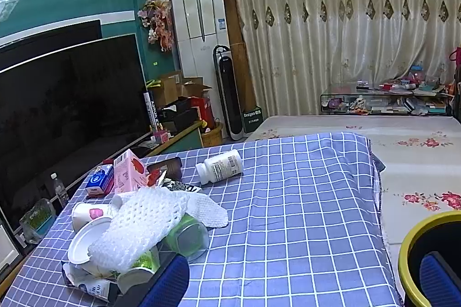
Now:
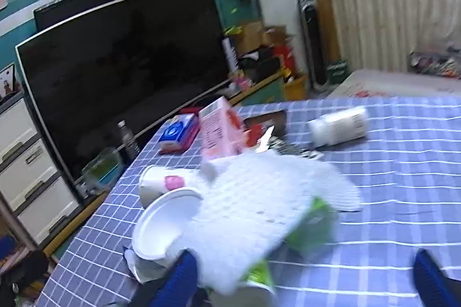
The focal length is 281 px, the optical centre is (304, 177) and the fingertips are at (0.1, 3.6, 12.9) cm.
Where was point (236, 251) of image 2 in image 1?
[130, 246]
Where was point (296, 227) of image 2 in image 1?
[171, 233]
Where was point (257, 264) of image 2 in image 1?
[144, 255]
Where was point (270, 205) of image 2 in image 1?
[155, 220]
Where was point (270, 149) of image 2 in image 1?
[163, 187]
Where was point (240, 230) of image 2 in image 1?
[134, 235]
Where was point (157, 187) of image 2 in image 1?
[84, 217]
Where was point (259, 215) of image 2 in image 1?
[147, 226]
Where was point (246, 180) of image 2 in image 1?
[141, 206]
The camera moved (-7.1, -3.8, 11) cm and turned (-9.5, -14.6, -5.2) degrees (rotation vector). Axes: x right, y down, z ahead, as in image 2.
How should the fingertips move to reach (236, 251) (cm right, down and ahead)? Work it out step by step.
Same point in image 1: (130, 246)
Lens distortion: too large to triangulate
Estimated depth ≈ 18.6 cm
Right of the camera ≈ -4.7 cm
Down from the camera ≈ 5.1 cm
Offset = (right, down, depth) − fingertips = (-4.7, 5.1, 18.6) − (0.1, 3.6, 12.9) = (-4.8, 1.5, 5.7) cm
Between the fingers? no
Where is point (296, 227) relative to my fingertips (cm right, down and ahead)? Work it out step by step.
Same point in image 1: (171, 233)
Lens distortion: too large to triangulate
Estimated depth ≈ 23.3 cm
Right of the camera = (x − centre x) × depth ÷ focal length = (296 − 304) × 23.3 ÷ 281 = -0.7 cm
Down from the camera = (y − centre y) × depth ÷ focal length = (227 − 177) × 23.3 ÷ 281 = 4.1 cm
Offset = (right, down, depth) − fingertips = (-0.7, 4.1, 23.3) − (0.1, 3.6, 12.9) = (-0.8, 0.5, 10.4) cm
Between the fingers? no
